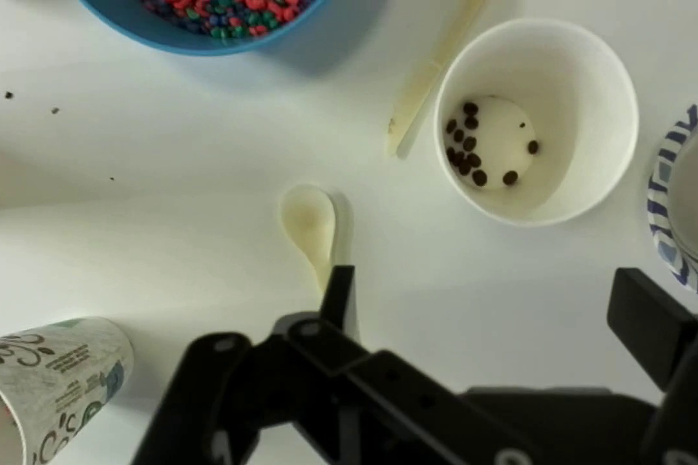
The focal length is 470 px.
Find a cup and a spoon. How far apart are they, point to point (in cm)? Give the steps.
Cup: pixel (53, 369), depth ≈ 25.5 cm
Spoon: pixel (306, 207), depth ≈ 31.9 cm
Difference across the image ≈ 15.4 cm
Depth difference = 31.9 − 25.5 = 6.4 cm
Distance = √(difference across the image² + depth difference²) = √(15.4² + 6.4²) = 16.7 cm
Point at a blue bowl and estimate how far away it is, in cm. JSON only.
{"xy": [177, 41], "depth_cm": 26.1}
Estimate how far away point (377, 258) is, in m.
0.324
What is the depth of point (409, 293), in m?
0.327
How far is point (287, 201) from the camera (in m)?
0.319
